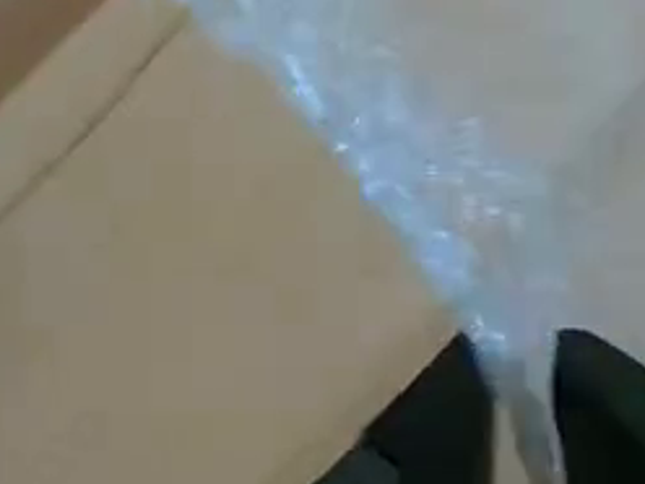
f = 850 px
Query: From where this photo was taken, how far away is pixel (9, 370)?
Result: Its depth is about 17.9 cm.
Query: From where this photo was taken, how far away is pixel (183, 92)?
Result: Its depth is about 17.5 cm.
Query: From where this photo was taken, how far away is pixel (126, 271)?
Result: Its depth is about 18.0 cm.
